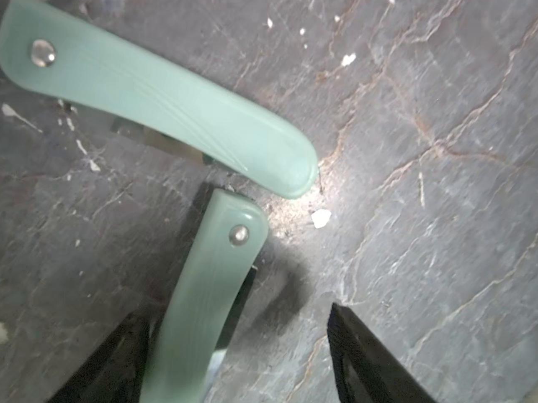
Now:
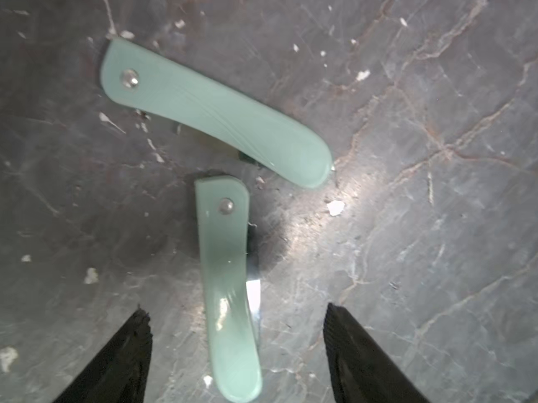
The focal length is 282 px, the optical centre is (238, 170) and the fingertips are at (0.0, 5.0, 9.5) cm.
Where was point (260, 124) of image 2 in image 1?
[232, 120]
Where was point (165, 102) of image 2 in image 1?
[102, 89]
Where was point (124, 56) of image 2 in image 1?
[34, 22]
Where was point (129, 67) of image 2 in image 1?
[41, 38]
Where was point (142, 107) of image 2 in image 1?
[67, 96]
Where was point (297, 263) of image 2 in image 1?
[277, 288]
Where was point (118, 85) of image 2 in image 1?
[25, 62]
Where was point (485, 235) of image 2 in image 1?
[476, 238]
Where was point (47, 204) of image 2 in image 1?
out of view
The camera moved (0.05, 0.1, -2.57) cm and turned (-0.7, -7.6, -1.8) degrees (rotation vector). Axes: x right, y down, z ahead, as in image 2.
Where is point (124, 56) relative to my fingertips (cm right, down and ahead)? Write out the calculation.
Same point in image 1: (34, 22)
Lens distortion: small
Corrected for the turn = (34, 22) rotated by (0.7, 7.6, 1.8) degrees = (90, 24)
Parallax in x = 90 − 124 = -34 px
Pixels from centre = 90 − 238 = -148 px
Depth = (focal length × move right − pixels from centre × move ahead) ÷ parallax = (282 × 0.05 − (-148) × (-2.57)) ÷ (-34) = (14.1 − 380.36) ÷ (-34) = -366.26 ÷ (-34) = 10.8 cm
Right of the camera ≈ -4.4 cm
Down from the camera ≈ -4.1 cm
From the fingertips = (right, down, depth) − fingertips = (-4.4, -4.1, 10.8) − (0.0, 5.0, 9.5) = (-4.4, -9.1, 1.3) cm
Between the fingers? no
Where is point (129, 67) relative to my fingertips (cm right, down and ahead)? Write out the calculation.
Same point in image 1: (41, 38)
Lens distortion: small
Corrected for the turn = (41, 38) rotated by (0.7, 7.6, 1.8) degrees = (95, 39)
Parallax in x = 95 − 129 = -34 px
Pixels from centre = 95 − 238 = -143 px
Depth = (focal length × move right − pixels from centre × move ahead) ÷ parallax = (282 × 0.05 − (-143) × (-2.57)) ÷ (-34) = (14.1 − 367.51) ÷ (-34) = -353.41 ÷ (-34) = 10.4 cm
Right of the camera ≈ -4.0 cm
Down from the camera ≈ -3.5 cm
From the fingertips = (right, down, depth) − fingertips = (-4.0, -3.5, 10.4) − (0.0, 5.0, 9.5) = (-4.0, -8.5, 0.9) cm
Between the fingers? no
